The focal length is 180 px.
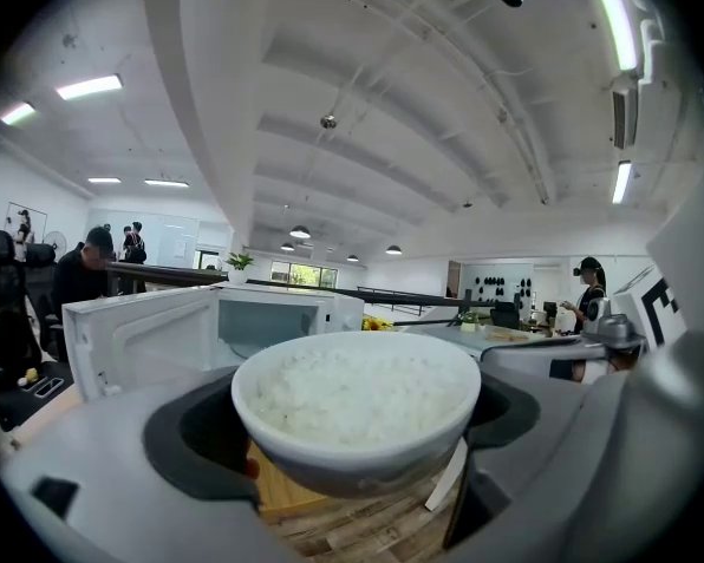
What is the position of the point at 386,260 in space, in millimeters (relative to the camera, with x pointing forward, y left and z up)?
(6425, -1275, 780)

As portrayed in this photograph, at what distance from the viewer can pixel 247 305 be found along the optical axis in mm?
643

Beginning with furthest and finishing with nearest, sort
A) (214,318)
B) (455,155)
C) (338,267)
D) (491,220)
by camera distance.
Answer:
(338,267) → (491,220) → (455,155) → (214,318)

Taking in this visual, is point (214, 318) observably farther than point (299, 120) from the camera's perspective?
No

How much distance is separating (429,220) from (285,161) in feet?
14.78

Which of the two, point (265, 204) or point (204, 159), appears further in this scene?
point (265, 204)

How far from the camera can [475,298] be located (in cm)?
564.3

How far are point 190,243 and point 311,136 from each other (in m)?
3.83

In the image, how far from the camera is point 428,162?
303.9 centimetres

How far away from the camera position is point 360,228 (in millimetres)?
6099

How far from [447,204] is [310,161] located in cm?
373.9

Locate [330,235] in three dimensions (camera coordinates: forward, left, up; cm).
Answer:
(633.7, 79.5, 167.6)

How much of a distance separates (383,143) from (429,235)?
338.5 centimetres

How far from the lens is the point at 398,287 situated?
20.054ft

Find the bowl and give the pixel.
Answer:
[356, 410]

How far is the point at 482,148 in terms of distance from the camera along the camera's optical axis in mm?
2266

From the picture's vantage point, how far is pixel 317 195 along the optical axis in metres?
4.45

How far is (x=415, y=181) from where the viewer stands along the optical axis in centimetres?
379.2
